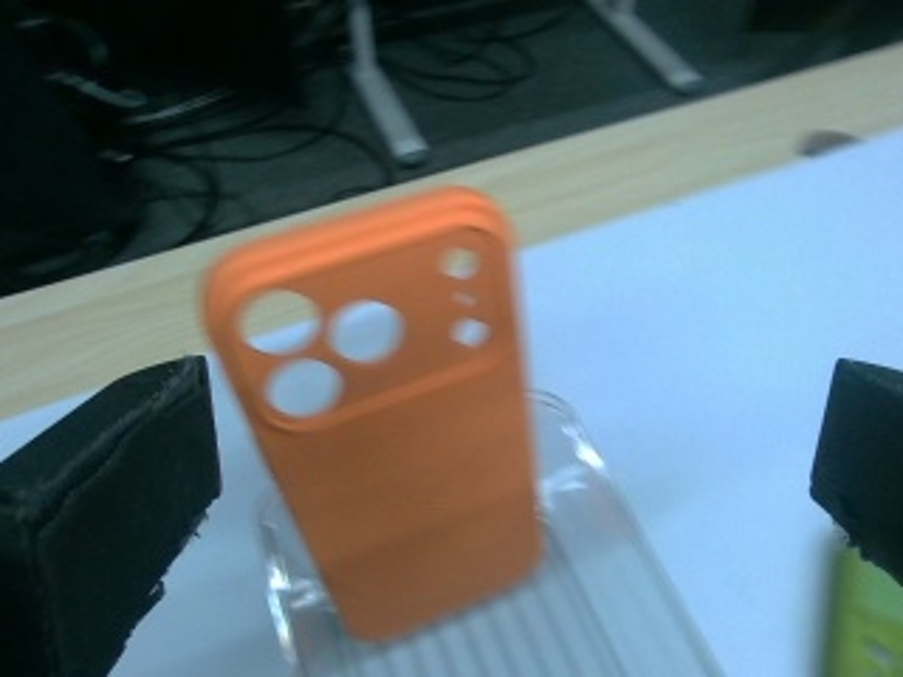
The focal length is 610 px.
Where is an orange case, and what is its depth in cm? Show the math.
Pixel: (404, 466)
Edges: (266, 458), (523, 373)
Span in pixels = sqrt((523 - 266)**2 + (458 - 373)**2) = 271 px
Actual span ~ 7.1 cm
Distance = focal length * actual span / span in pixels = 610 * 7.1 / 271 = 16.0 cm
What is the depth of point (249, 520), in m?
0.25
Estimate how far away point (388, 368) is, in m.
0.15
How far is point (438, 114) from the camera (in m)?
1.55
